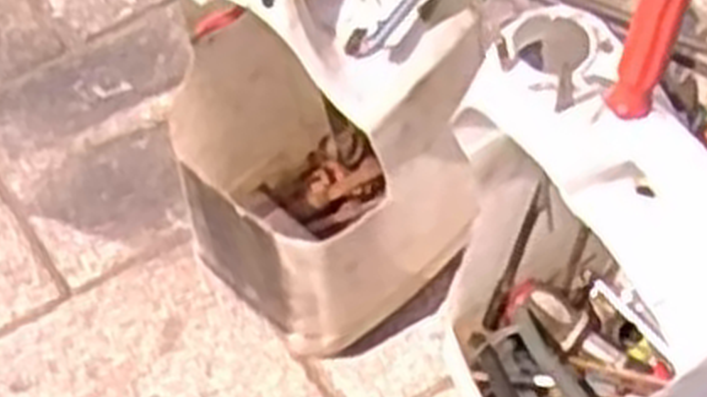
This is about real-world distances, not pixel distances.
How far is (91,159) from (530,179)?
455mm

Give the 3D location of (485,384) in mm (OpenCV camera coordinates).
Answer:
(99, 140, 934)

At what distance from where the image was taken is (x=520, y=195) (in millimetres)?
850

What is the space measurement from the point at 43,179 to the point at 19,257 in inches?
3.29

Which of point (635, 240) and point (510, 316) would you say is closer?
point (635, 240)

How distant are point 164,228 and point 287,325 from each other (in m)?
0.193

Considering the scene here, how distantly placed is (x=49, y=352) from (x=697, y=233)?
57.3 centimetres

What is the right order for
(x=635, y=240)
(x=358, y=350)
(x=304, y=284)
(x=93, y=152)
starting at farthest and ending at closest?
(x=93, y=152)
(x=358, y=350)
(x=304, y=284)
(x=635, y=240)

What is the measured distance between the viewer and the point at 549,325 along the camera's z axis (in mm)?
930

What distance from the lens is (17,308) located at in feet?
3.469

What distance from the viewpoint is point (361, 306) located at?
3.098 ft

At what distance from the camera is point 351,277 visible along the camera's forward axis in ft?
2.956

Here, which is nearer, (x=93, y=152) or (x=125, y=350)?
(x=125, y=350)

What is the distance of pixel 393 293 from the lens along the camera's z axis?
0.958 meters

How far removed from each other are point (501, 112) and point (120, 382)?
0.426 m

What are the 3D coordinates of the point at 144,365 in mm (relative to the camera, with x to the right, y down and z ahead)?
(-165, 133, 1007)

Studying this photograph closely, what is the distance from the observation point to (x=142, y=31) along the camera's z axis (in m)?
1.223

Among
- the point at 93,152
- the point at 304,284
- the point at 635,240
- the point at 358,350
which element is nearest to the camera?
the point at 635,240

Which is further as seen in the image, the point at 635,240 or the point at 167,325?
the point at 167,325

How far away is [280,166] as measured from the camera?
1.076m

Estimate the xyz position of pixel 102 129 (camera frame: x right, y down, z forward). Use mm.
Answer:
(-227, -62, 1163)

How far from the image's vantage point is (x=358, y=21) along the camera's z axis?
0.816m

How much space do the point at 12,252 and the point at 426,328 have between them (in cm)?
36.1
